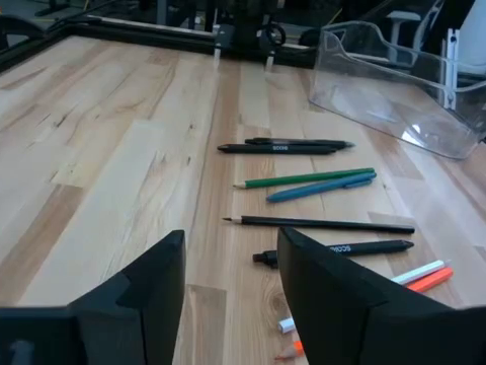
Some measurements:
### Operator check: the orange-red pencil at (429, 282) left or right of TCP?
Right

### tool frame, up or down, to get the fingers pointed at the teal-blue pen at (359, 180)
Down

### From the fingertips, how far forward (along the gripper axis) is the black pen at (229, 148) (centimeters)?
Around 27.4 cm

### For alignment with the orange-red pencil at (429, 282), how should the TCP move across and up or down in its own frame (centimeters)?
Right by 16.7 cm, down by 10.0 cm

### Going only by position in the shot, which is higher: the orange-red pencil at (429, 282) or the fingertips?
The fingertips

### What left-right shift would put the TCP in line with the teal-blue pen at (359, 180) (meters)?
Right by 0.164 m

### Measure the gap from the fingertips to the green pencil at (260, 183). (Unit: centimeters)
Around 23.0 cm

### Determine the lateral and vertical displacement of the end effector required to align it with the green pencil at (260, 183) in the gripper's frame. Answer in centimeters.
Right by 5.1 cm, down by 5.5 cm

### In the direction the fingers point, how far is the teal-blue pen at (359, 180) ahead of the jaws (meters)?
Around 0.242 m

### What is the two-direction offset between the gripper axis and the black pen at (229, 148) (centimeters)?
Right by 2.3 cm, down by 3.3 cm

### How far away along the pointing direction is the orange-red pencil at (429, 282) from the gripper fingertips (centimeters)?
Around 11.5 cm

